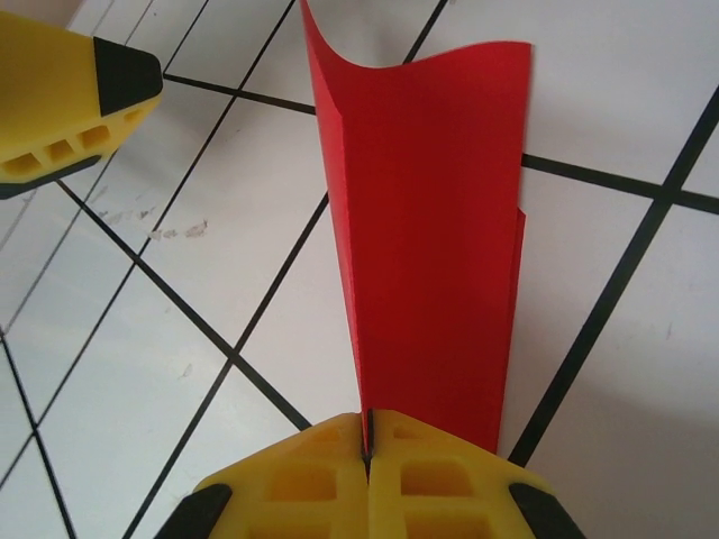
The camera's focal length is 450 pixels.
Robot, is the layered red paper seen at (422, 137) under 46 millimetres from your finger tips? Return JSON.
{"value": false}
